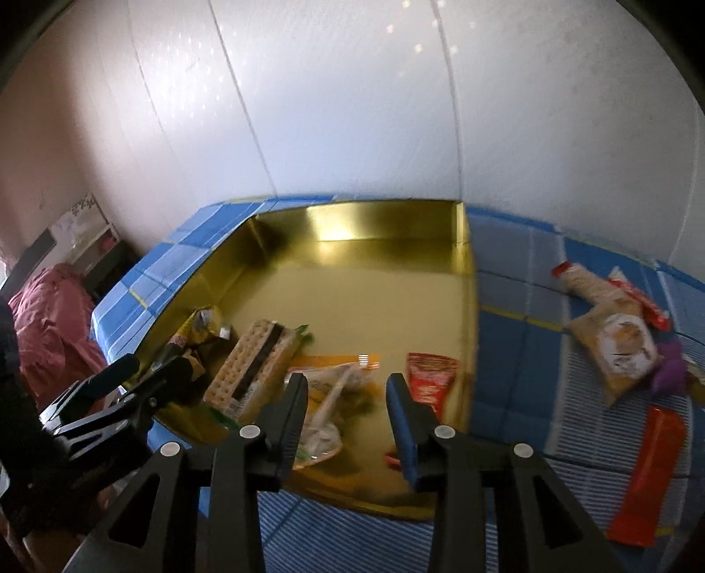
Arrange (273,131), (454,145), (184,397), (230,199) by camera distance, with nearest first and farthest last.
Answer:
(184,397) → (454,145) → (273,131) → (230,199)

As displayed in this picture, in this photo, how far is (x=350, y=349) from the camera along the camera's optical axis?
0.21 meters

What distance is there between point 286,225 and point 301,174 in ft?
0.65

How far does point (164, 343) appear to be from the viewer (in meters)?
0.23

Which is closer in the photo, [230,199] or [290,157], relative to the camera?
[290,157]

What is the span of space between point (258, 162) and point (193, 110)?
0.798 feet

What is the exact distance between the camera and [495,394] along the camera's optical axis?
0.16 metres

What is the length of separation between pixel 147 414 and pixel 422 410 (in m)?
0.13

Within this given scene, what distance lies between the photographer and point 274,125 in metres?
0.40

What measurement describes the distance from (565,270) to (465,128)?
0.22m

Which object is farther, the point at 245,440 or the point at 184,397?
the point at 184,397

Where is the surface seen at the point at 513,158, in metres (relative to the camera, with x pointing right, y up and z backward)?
(0.222, 0.199, -0.269)

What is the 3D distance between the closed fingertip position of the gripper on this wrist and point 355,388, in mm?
41

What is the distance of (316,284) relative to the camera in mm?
278

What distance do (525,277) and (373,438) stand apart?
204mm

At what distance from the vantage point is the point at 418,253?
0.898 feet

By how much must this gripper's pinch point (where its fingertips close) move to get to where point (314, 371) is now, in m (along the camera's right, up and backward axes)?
(-0.022, -0.005, -0.042)

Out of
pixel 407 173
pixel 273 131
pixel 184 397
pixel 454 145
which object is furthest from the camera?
pixel 273 131

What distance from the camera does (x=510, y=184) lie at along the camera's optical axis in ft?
0.98

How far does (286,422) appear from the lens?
0.269ft

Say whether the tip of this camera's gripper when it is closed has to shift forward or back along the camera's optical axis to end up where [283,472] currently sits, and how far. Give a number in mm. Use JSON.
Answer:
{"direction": "back", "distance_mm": 62}

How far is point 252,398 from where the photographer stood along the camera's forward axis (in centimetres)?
17.8

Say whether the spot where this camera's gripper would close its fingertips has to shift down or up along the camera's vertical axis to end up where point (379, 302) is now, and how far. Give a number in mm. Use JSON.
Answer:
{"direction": "up", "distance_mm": 42}

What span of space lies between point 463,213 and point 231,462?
250 millimetres

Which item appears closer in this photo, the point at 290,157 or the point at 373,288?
the point at 373,288

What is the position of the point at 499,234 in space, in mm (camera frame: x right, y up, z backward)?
(178, 86, -271)

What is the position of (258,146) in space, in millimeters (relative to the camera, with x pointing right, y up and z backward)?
(-178, 324, -454)
